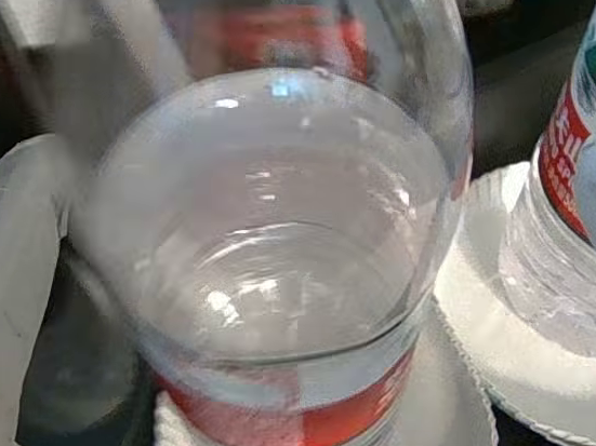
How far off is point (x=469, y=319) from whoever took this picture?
About 241 millimetres.

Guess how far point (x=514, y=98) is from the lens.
About 270 millimetres.

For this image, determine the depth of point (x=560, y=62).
About 267 millimetres.

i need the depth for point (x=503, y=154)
About 275 millimetres.

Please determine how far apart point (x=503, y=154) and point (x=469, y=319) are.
About 71 millimetres.

